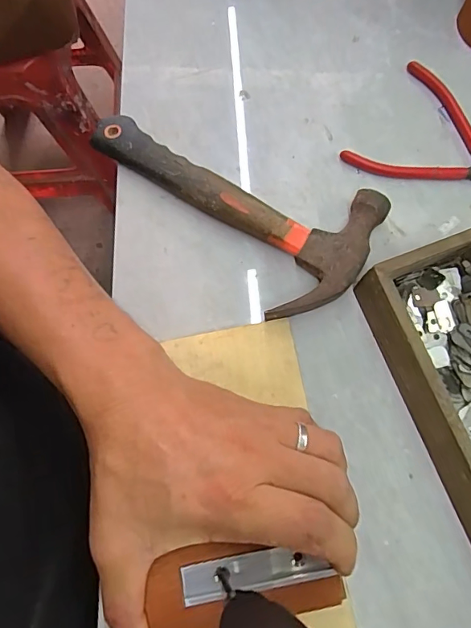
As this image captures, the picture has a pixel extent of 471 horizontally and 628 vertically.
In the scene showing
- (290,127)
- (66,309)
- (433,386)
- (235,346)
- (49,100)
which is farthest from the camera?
(49,100)

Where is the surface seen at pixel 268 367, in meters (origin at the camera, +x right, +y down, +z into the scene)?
(0.025, 0.036, 0.344)

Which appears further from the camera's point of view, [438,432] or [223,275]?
[223,275]

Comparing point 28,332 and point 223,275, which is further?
point 223,275

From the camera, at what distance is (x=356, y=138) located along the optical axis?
0.389m

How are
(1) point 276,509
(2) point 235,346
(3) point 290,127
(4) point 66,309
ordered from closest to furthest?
1. (1) point 276,509
2. (4) point 66,309
3. (2) point 235,346
4. (3) point 290,127

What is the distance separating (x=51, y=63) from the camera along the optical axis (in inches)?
28.04

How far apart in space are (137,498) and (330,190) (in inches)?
10.55

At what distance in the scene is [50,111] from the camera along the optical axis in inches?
31.40

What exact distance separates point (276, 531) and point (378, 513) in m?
0.141

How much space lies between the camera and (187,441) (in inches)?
9.31

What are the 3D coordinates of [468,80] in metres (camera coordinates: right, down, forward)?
(0.219, -0.218, 0.388)

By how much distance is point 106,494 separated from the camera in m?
0.238

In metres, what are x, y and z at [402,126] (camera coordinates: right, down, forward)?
(0.153, -0.171, 0.389)

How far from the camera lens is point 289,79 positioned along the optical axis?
15.59 inches

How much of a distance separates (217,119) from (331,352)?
225 mm

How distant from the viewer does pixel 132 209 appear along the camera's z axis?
37.4 centimetres

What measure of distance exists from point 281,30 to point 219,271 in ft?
0.820

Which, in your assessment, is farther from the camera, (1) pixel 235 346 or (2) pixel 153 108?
(2) pixel 153 108

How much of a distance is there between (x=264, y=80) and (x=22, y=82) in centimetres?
53.7

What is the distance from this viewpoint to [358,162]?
0.375m

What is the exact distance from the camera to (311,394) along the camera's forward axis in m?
0.346

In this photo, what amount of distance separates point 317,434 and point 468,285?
0.176m
